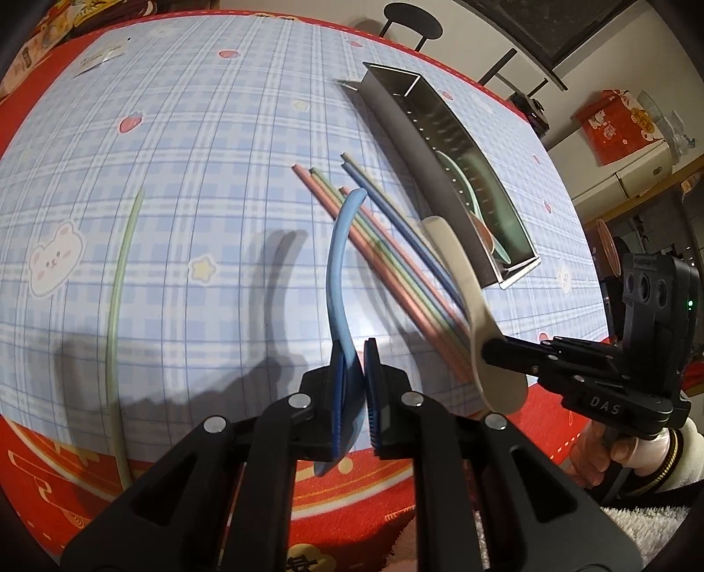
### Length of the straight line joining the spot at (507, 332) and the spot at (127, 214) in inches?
14

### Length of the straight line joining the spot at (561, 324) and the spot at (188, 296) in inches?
17

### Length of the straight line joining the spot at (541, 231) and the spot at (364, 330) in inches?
14

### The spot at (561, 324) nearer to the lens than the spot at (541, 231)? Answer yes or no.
yes

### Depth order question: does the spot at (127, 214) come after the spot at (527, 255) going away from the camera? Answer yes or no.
no

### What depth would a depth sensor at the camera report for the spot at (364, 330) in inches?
7

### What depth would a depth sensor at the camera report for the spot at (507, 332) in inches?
10

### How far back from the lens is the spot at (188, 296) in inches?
6

